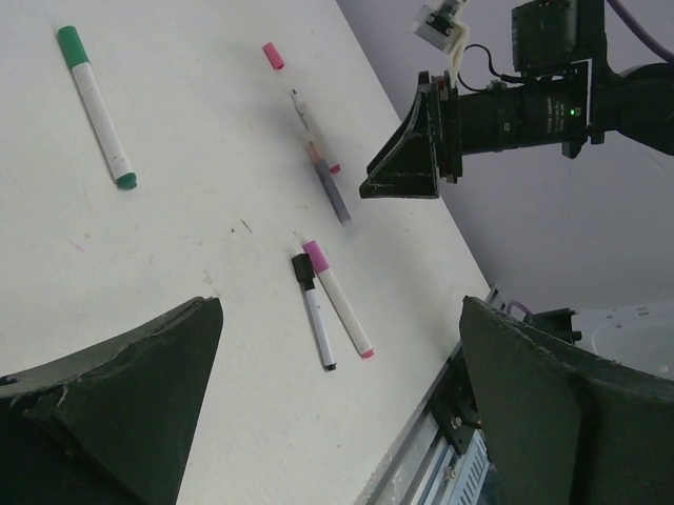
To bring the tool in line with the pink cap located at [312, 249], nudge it left.
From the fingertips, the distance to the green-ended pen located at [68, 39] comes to 280 mm.
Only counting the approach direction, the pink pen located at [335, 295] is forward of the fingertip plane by 138 mm.
